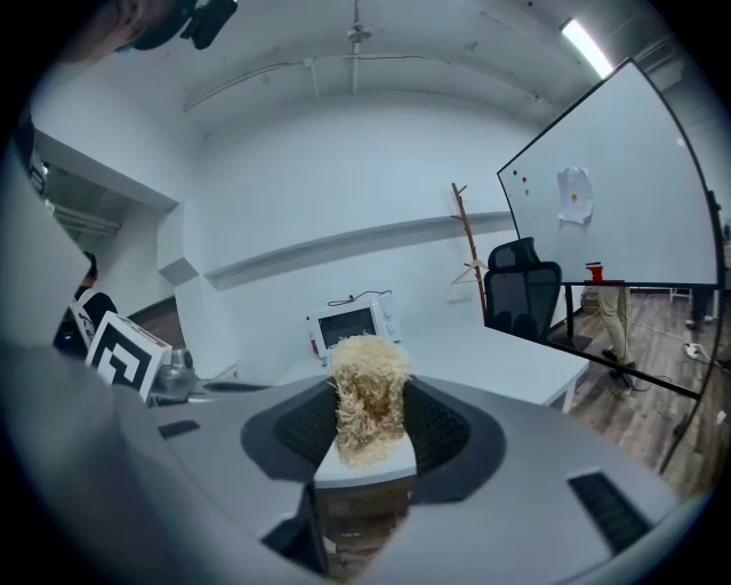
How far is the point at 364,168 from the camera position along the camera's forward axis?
1195 millimetres

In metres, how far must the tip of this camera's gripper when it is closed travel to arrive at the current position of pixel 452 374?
0.488

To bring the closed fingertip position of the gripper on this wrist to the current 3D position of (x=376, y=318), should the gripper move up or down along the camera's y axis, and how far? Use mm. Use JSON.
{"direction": "down", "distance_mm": 86}

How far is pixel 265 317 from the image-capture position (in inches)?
49.39

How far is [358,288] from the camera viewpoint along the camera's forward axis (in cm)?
131.1

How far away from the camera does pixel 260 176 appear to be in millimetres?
1129

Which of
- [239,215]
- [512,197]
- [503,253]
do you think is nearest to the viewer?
[503,253]

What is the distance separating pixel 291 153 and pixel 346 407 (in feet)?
5.673

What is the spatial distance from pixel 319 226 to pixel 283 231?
0.880ft

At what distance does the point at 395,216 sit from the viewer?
1.205m

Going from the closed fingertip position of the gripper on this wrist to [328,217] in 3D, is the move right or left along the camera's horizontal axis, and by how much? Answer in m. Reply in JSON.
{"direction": "left", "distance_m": 0.296}

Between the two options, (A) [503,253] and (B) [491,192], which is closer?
(A) [503,253]

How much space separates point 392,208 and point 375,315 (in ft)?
2.741

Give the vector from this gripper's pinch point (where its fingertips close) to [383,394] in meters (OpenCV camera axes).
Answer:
(0.015, 0.011, -0.012)

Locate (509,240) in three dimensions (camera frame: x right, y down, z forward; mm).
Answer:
(1387, -488, 1403)

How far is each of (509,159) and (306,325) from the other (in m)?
2.628

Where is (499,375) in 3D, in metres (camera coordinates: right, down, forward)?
(0.355, 0.236, 0.379)

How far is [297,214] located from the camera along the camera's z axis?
1158mm

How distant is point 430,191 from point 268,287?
1496 mm

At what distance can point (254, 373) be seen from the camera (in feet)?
4.063

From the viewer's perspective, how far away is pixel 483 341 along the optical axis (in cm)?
61.0

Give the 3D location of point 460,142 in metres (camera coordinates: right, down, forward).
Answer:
(0.878, -1.430, 1.251)

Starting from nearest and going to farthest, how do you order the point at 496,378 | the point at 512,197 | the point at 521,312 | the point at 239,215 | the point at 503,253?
the point at 496,378, the point at 521,312, the point at 503,253, the point at 512,197, the point at 239,215

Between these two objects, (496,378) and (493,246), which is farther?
(493,246)

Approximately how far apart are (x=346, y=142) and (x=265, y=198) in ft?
2.671

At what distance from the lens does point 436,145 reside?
1.235 metres
